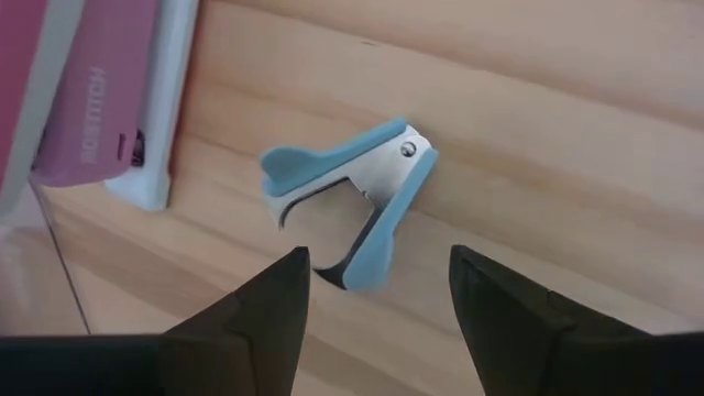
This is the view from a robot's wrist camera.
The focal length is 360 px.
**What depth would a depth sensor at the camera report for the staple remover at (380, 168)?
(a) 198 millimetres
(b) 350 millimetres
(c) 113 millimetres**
c

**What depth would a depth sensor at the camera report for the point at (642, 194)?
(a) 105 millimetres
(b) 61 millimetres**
a

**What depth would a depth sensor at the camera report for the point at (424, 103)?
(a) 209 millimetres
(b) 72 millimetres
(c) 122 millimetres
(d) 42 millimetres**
c

